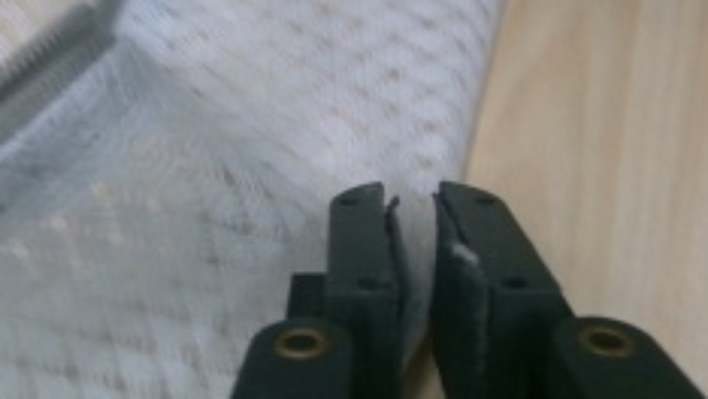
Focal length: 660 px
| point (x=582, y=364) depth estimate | 6.1 centimeters. |
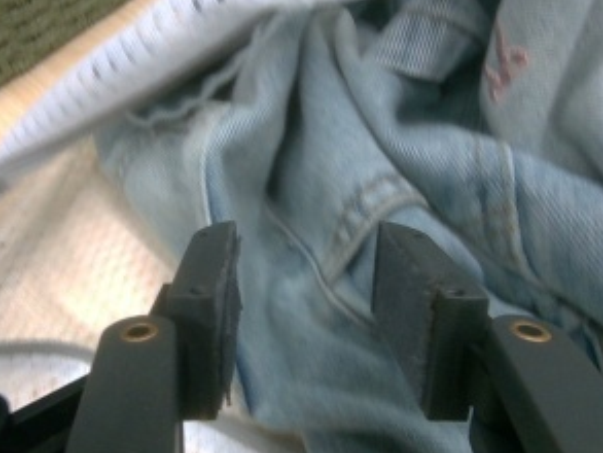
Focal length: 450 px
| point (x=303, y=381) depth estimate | 13.1 centimeters. |
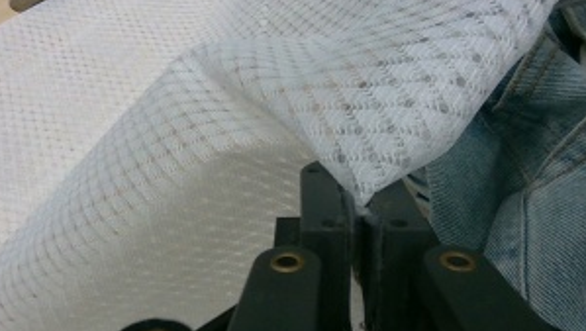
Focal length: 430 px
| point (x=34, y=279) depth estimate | 15.1 centimeters. |
